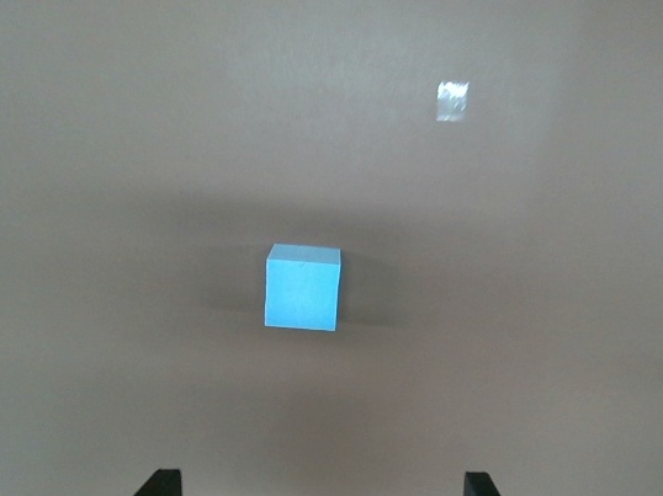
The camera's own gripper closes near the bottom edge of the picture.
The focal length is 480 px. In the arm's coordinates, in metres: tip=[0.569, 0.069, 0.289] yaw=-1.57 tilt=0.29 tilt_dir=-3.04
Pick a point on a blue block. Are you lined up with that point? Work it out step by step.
Blue block: at (303, 273)
Going straight down, the gripper lands at: (332, 265)
Gap right in the image ≈ -0.024 m
Gap up in the image ≈ -0.006 m
Image right, in the arm's axes = (cos(yaw), sin(yaw)) = (cos(-1.57), sin(-1.57)) = (0.001, -1.000)
Image up, in the arm's axes = (-sin(yaw), cos(yaw)) = (1.000, 0.001)
Move = gap right · image right + gap up · image up = -0.024 · (0.001, -1.000) + (-0.006) · (1.000, 0.001) = (-0.006, 0.024) m
New position = tip + move = (0.569, 0.069) + (-0.006, 0.024) = (0.563, 0.093) m
Length of the move = √((-0.006)² + 0.024²) = 0.025 m
Lined up (within 0.02 m)? 0.025 ≥ 0.02, so no
